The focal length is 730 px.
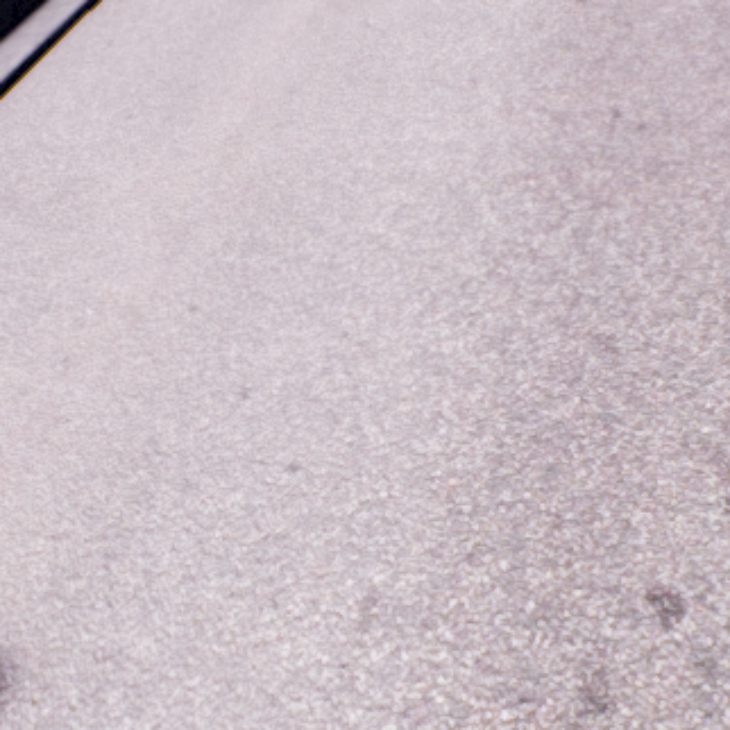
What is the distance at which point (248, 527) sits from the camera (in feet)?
5.25

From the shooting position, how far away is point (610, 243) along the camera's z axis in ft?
6.87

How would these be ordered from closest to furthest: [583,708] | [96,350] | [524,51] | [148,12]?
[583,708]
[96,350]
[524,51]
[148,12]

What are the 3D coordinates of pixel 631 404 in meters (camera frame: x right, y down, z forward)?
(0.57, 0.09, 1.72)

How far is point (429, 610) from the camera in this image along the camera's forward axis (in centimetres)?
143

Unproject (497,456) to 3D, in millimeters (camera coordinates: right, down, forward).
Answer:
(278, 204, 1660)

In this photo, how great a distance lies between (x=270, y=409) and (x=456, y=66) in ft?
5.78

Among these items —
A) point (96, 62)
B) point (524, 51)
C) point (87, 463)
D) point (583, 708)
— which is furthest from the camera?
point (96, 62)

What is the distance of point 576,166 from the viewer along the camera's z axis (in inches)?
92.9

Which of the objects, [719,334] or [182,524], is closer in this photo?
[182,524]

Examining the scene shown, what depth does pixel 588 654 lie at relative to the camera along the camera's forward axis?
1.35 metres

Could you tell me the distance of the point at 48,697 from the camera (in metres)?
1.37

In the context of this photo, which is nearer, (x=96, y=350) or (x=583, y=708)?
(x=583, y=708)

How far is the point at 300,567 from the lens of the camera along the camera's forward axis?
152 centimetres

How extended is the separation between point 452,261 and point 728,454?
0.86m

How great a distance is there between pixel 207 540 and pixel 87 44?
3287mm

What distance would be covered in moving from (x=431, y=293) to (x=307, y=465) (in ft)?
2.10

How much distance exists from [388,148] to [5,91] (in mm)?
2235

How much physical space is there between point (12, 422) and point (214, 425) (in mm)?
611

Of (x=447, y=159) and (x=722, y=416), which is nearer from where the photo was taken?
(x=722, y=416)

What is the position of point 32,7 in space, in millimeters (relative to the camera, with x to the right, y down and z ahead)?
(-2015, -2159, 4169)

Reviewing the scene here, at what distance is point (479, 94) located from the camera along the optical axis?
9.03ft

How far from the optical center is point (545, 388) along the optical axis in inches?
70.0
